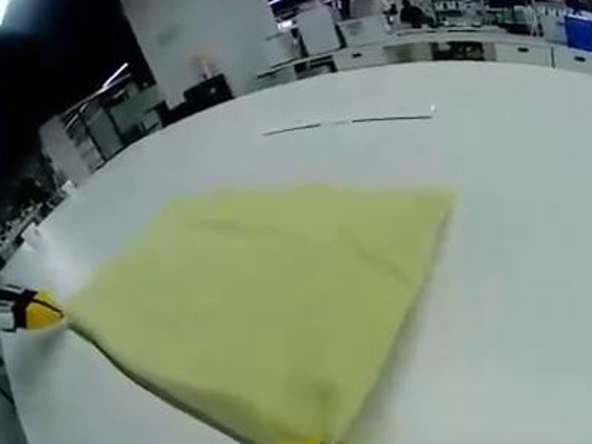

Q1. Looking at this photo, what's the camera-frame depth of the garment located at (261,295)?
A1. 0.195 meters

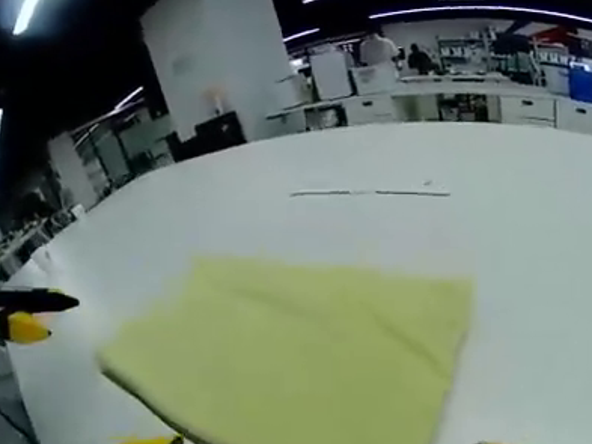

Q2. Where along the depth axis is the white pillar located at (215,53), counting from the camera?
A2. 2.666 meters

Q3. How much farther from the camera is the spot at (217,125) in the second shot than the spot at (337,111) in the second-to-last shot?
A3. 2.203 meters

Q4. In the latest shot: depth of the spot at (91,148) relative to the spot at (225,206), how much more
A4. 4.647 meters

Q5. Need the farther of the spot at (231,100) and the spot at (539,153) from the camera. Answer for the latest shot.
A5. The spot at (231,100)

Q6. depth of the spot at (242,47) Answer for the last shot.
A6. 2.808 meters

